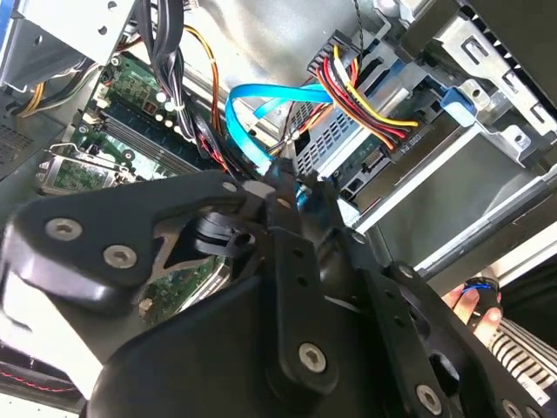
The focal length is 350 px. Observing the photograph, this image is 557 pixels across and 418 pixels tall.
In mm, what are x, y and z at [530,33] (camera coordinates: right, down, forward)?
(94, -64, 126)

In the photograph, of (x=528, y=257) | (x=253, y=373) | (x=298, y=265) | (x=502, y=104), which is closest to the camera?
(x=253, y=373)

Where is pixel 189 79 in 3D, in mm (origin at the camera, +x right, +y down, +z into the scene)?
(-76, -110, 298)

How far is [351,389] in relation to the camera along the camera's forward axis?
68 mm

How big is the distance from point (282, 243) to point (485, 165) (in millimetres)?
190

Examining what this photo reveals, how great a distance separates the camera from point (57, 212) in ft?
0.23

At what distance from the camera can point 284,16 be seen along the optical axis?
27.5 centimetres

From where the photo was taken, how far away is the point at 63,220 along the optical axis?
69 millimetres

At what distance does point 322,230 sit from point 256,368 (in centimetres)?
7.3

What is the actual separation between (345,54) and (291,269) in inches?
4.86

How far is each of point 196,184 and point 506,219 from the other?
0.543 feet

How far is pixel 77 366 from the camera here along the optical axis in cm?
6.1

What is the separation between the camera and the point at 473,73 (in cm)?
13.9

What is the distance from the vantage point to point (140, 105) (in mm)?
296

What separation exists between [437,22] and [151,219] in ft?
0.41

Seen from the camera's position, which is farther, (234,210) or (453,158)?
(453,158)

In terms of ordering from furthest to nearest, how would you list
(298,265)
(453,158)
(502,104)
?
(453,158)
(502,104)
(298,265)

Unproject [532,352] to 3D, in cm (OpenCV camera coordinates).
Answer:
(49.5, 28.1, 66.1)

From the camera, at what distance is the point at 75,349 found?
6.1 cm

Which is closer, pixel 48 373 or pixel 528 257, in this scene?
pixel 48 373

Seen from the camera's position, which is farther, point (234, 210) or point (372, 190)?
point (372, 190)

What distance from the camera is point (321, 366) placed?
0.06m

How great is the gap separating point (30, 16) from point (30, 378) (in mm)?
283
